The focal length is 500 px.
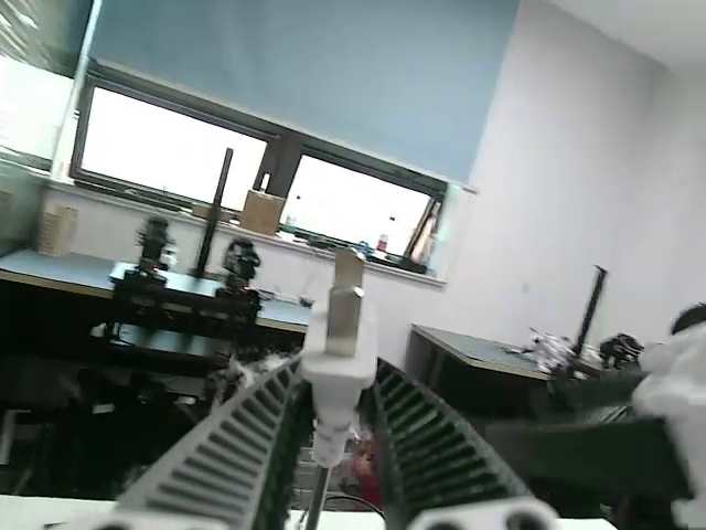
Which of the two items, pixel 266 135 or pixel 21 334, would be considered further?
pixel 266 135

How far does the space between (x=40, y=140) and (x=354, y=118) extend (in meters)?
1.250

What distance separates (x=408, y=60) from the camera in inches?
89.57

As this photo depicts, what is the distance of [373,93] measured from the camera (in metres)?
2.255

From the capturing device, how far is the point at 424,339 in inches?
99.93

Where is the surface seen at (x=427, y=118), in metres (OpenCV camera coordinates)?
(0.345, -0.703, 2.341)

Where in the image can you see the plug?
(337, 358)

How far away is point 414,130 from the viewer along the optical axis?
233.3 cm

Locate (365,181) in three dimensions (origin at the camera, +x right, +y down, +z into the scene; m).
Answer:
(0.057, -0.424, 2.430)

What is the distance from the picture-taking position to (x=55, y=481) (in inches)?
59.41

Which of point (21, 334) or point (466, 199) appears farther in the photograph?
point (466, 199)

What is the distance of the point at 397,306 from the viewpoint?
2473 mm

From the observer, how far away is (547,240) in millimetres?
2652

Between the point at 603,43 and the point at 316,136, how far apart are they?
161.5 cm

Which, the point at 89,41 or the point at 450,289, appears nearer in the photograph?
the point at 89,41

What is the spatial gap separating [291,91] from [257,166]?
36.9cm

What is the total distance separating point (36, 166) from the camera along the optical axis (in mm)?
1848

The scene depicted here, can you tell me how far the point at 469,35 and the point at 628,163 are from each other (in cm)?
114.2
